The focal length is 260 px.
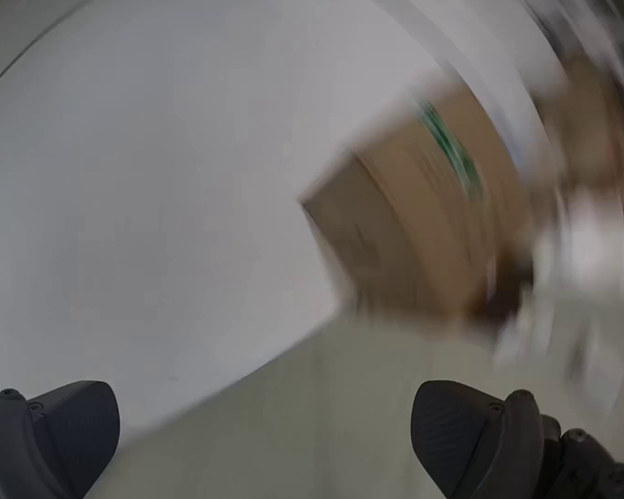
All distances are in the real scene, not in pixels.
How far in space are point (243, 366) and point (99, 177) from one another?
1.123m

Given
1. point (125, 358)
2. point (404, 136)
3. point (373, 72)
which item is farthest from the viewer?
point (373, 72)

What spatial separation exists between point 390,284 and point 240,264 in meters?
0.607

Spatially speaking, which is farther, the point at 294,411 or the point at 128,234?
the point at 128,234

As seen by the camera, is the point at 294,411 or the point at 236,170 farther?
the point at 236,170

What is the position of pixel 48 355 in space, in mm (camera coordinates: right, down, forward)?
(-1344, 555, 806)

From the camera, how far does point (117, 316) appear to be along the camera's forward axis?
3.053 feet

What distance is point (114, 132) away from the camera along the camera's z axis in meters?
0.945

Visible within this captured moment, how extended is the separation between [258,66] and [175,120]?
19.51 inches

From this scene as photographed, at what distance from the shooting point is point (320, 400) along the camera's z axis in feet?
2.201

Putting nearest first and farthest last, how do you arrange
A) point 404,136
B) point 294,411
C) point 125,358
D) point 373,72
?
point 404,136 < point 294,411 < point 125,358 < point 373,72

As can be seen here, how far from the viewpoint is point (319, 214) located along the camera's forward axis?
1.130 metres

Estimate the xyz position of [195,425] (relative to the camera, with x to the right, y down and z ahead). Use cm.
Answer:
(-41.9, 67.8, 78.3)

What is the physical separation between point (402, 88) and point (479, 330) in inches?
50.31

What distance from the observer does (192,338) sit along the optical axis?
39.76 inches

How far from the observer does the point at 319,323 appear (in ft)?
3.724

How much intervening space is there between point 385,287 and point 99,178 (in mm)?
1324

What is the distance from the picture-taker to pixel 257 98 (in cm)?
109.5

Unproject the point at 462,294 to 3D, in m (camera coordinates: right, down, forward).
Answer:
(0.389, 0.107, 0.605)

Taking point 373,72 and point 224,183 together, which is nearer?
point 224,183

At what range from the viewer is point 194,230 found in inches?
40.56

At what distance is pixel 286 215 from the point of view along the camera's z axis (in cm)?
111.9

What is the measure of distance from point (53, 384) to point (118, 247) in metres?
0.911
